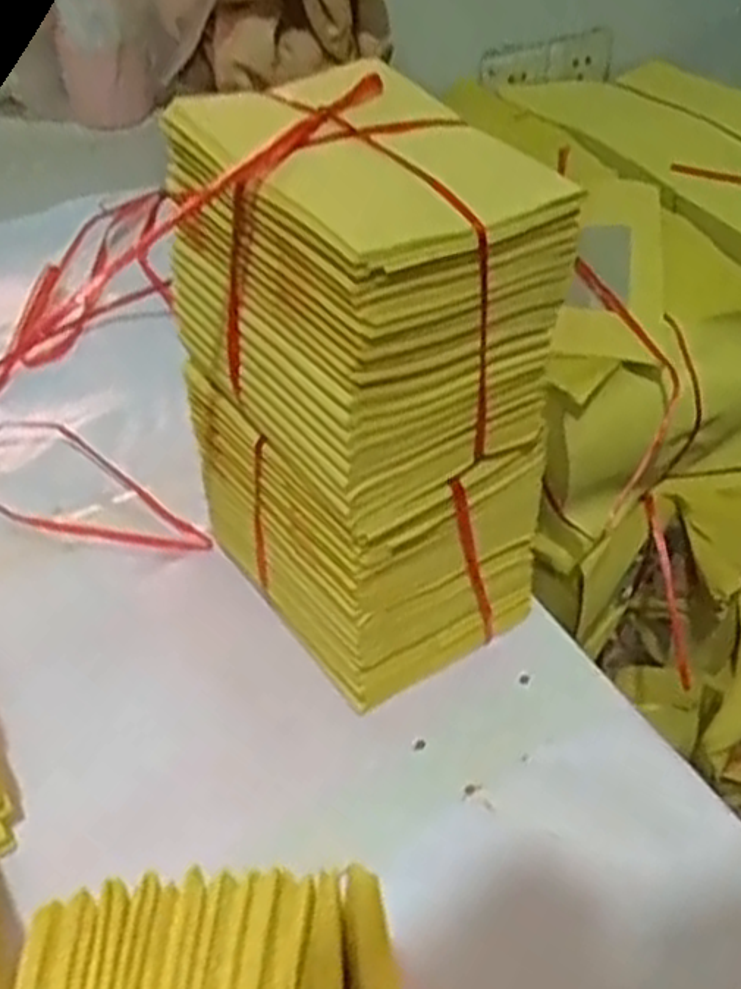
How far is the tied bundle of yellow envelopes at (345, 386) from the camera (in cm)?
55.9
